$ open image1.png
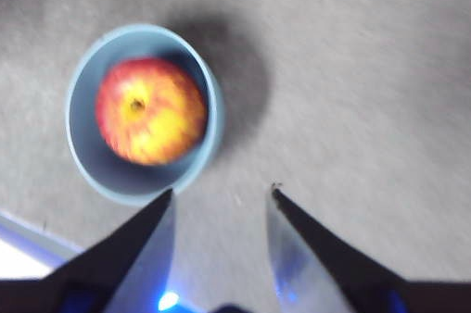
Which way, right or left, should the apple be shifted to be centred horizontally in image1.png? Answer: right
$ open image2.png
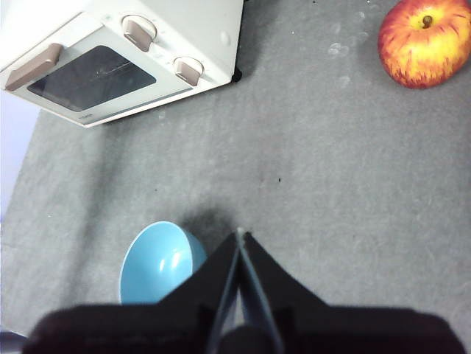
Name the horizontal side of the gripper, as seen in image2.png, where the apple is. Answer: right
